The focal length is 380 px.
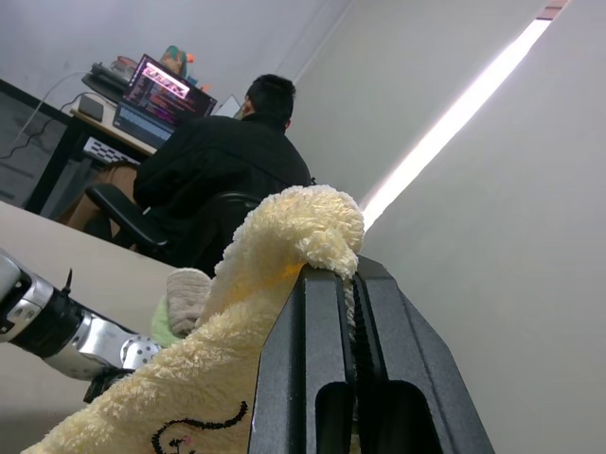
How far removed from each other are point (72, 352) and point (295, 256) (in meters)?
0.368

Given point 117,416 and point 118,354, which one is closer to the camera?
point 117,416

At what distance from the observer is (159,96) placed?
5.344 feet

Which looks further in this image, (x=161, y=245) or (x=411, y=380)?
(x=161, y=245)

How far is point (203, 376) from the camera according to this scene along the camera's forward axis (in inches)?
4.24

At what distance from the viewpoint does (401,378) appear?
0.199 feet

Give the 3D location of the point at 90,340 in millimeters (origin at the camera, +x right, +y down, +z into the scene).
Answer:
(-210, 115, 375)

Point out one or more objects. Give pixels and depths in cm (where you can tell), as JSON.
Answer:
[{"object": "seated person", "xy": [222, 181]}, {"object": "lit screen", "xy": [166, 87], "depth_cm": 163.1}]

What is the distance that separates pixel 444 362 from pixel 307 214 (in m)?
0.049

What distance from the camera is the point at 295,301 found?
75 millimetres

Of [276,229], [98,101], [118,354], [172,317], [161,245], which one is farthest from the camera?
[98,101]

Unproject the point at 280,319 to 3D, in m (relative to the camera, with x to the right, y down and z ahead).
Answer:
(-0.003, 0.018, 0.072)

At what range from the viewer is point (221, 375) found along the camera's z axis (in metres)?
0.108

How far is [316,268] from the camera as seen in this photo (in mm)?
86

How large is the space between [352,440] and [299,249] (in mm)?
43

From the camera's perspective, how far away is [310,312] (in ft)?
0.231

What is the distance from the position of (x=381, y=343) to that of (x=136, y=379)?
3.42 inches

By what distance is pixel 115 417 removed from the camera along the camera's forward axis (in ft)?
0.367
